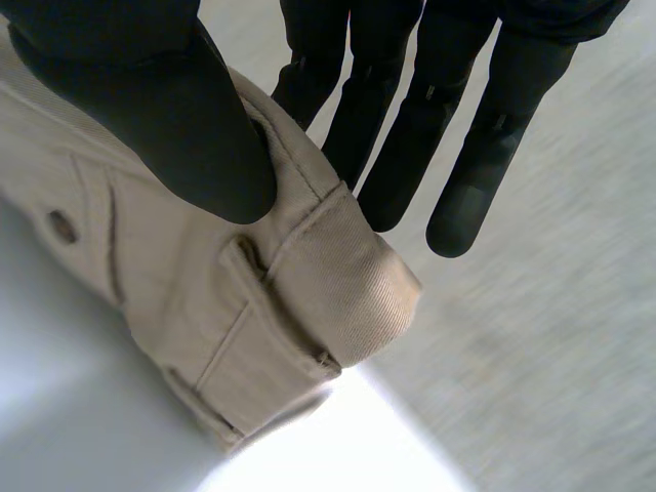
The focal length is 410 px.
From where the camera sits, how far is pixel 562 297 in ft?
1.740

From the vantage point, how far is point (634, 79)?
19.42 inches

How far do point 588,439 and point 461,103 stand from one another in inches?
18.91

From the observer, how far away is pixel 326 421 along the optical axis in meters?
0.423

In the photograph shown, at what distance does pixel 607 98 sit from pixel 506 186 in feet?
0.514

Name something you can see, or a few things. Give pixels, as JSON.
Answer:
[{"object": "waistband", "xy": [309, 288]}]

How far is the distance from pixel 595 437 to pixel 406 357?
25.9 centimetres

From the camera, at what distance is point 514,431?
551 millimetres

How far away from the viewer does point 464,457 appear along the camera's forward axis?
1.870 feet

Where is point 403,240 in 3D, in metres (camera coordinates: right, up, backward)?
(0.114, 0.003, -0.587)

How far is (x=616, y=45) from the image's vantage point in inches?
19.56

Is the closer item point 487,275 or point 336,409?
point 336,409

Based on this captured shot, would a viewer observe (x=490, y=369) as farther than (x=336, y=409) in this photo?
Yes

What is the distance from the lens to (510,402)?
552 mm

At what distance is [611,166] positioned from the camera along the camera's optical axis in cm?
50.7

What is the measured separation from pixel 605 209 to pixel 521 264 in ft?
0.400

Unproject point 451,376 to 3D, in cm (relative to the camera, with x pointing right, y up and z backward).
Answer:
(18.1, -19.1, -57.3)
